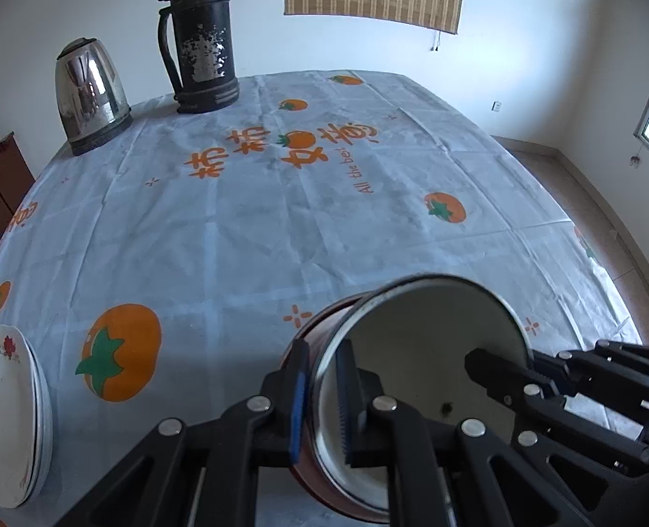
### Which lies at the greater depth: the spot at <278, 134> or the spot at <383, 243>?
the spot at <278, 134>

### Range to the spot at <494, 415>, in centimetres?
Looks like 10.9 cm.

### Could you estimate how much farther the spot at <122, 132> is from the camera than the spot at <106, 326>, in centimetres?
I'd say 24.2 cm.

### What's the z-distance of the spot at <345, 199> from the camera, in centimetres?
Somewhere near 30.7 cm.

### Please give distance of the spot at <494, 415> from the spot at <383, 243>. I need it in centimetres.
Estimated: 18.8 cm.

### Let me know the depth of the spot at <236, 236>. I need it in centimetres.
Looks like 26.7 cm.

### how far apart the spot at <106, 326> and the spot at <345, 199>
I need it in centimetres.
Somewhere around 27.2 cm.

